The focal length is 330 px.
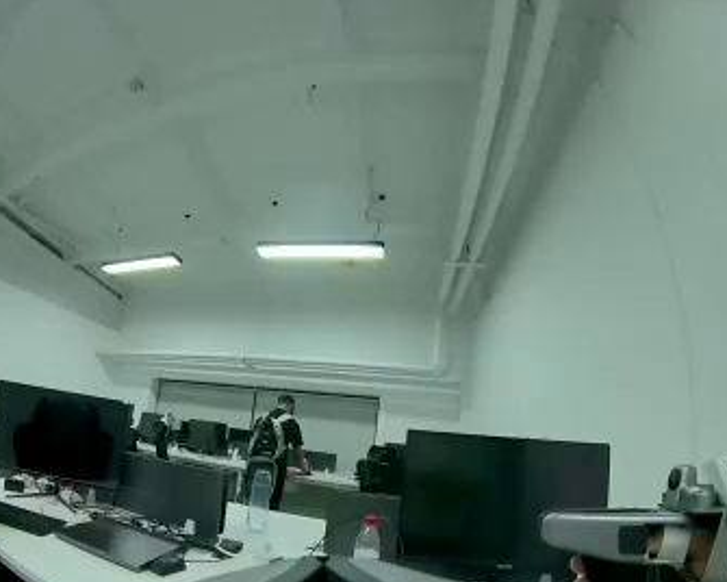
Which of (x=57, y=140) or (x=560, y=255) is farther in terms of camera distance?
(x=57, y=140)

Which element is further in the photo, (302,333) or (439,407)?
(302,333)

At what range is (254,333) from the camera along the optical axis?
422.5cm

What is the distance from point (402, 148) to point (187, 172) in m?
1.975

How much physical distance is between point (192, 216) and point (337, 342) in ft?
7.438

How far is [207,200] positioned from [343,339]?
223.2 centimetres

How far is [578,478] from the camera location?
743mm

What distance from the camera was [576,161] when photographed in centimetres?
169.8

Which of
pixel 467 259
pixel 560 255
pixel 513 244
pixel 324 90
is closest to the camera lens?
pixel 560 255

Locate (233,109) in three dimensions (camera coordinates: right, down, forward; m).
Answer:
(-0.956, -1.478, 2.466)

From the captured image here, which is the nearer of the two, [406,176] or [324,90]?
[324,90]

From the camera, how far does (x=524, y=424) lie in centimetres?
193.7

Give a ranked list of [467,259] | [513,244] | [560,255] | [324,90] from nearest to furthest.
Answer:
[560,255], [324,90], [513,244], [467,259]

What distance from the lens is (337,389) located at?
399.5cm

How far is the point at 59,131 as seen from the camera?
2.340 m

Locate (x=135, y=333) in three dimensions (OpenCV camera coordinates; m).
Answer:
(-3.577, 0.482, 4.464)

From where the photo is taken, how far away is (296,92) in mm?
2372

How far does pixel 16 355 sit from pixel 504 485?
4.955m

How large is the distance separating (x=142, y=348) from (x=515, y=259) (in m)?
4.997

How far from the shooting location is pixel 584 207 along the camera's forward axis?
1591mm

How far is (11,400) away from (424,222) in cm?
347.0

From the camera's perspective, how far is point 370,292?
430.6cm

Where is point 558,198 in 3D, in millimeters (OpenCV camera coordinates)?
(1150, -594, 1916)
